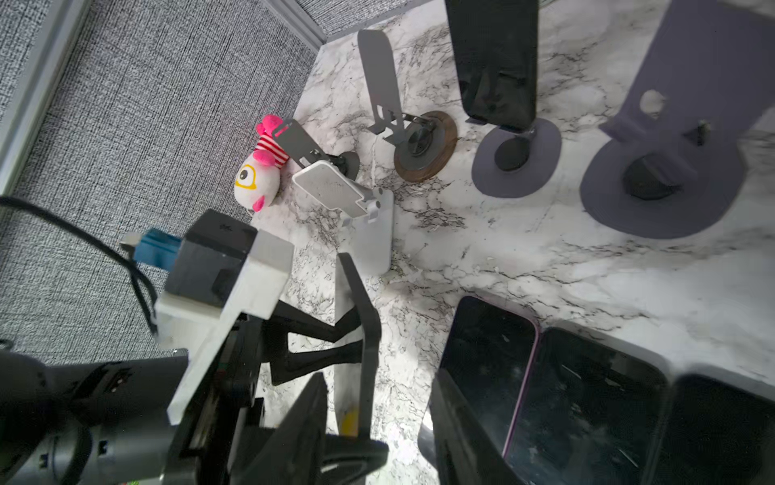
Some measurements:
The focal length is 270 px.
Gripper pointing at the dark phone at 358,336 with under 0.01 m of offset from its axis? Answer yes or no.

no

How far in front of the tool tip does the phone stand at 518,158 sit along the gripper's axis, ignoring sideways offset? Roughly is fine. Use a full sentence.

Along the gripper's pointing direction, the phone stand at 518,158 lies ahead of the fingertips by 0.21 m.

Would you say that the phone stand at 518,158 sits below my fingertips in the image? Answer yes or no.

No.

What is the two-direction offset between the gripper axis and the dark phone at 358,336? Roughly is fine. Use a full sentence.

The gripper should go 0.01 m to the left and 0.03 m down.

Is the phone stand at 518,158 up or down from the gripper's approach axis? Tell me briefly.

Move the gripper up.

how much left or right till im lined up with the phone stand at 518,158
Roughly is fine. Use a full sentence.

Laterally, the phone stand at 518,158 lies away from the gripper tips by 0.14 m to the right.

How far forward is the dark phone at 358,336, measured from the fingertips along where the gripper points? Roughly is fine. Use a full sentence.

Along the gripper's pointing direction, the dark phone at 358,336 lies ahead of the fingertips by 0.05 m.

